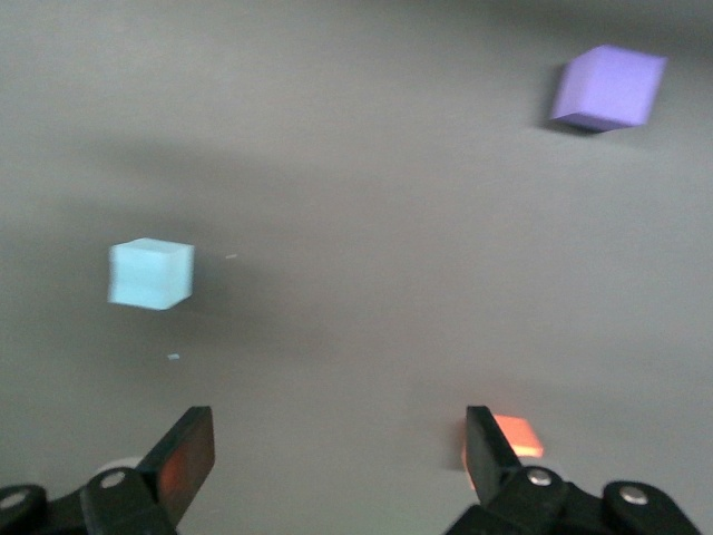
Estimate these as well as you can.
What distance is there between the point at (x=81, y=392) and the point at (x=35, y=193) in inches? Round it.
10 inches.
Camera-to-point at (x=35, y=193) range in inches? Round it.
19 inches.
Depth estimate for the point at (x=259, y=451), please. In inches, please. Round it.
22 inches.
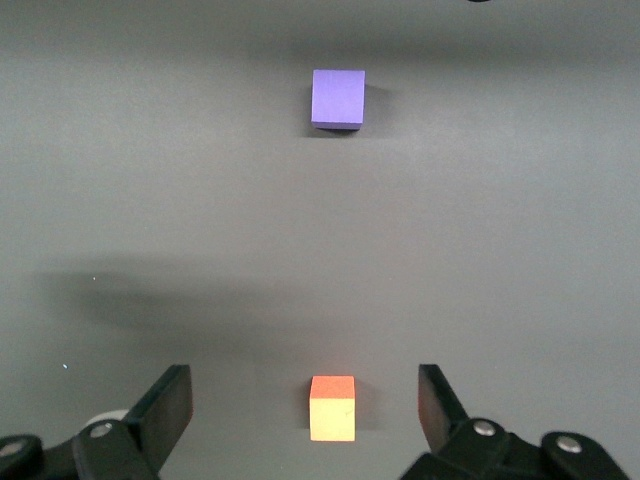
What distance is there between the point at (x=334, y=121) and the point at (x=311, y=464) in inches? Round it.
20 inches.
Camera-to-point at (x=536, y=51) range in inches? Round it.
19 inches.
Depth estimate for the point at (x=222, y=353), please. In inches, please. Round it.
23 inches.
